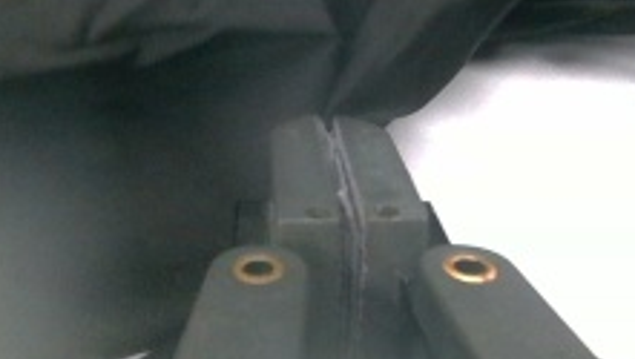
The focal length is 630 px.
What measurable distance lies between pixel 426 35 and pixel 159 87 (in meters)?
0.06

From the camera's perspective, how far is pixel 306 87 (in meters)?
0.14

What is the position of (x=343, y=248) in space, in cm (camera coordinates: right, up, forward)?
(0.3, -0.8, 7.9)

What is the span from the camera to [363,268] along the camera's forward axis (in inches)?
3.06

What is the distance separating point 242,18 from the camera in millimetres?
142

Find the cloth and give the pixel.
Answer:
(136, 73)

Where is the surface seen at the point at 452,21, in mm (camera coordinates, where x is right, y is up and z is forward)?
(29, 35, 136)

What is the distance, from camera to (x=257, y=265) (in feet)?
0.24

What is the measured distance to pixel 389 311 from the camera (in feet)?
0.26

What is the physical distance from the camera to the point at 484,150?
0.470 feet

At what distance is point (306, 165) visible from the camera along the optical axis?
8.7 cm

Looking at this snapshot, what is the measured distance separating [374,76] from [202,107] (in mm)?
39

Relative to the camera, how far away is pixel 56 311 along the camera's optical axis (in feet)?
0.37

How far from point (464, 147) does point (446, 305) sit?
8.0 cm
